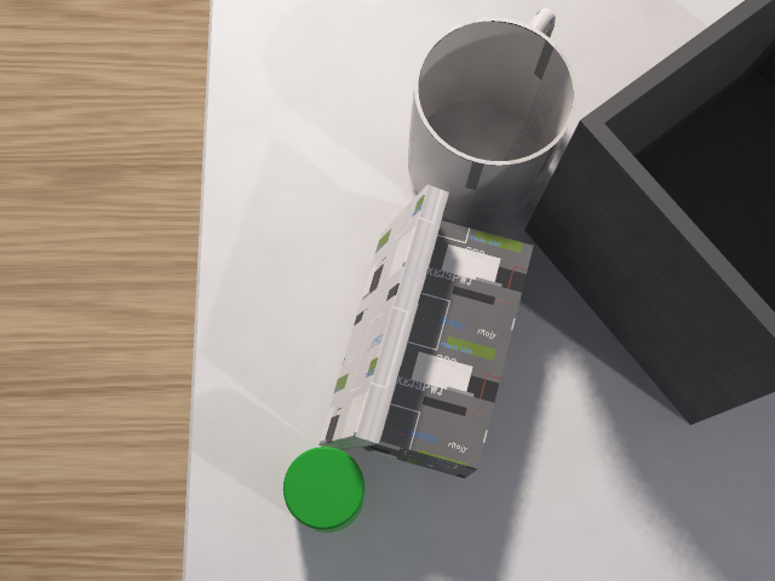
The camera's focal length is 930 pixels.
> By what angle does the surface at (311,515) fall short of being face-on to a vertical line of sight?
0°
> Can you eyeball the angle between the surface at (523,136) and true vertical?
89°
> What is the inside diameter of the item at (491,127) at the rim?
75 mm
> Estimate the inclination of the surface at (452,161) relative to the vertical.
0°
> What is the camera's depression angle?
74°
